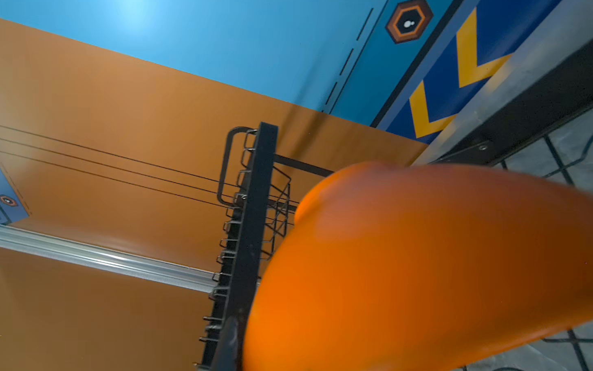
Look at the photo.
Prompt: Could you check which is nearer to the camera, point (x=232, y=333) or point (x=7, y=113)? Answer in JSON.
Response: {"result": "point (x=232, y=333)"}

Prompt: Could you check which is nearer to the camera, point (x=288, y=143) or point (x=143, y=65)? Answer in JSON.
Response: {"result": "point (x=143, y=65)"}

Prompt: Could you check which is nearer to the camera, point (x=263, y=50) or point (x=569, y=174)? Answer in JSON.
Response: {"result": "point (x=569, y=174)"}

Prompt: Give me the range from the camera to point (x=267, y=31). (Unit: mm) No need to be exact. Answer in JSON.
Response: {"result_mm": 329}

